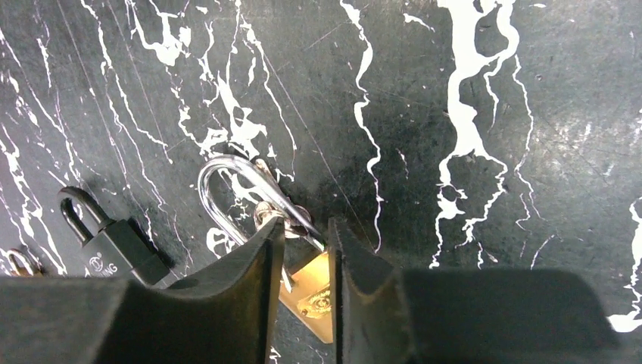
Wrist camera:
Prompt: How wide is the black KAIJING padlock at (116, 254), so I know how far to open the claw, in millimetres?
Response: around 40 millimetres

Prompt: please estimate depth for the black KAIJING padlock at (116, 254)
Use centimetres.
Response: around 20.6 centimetres

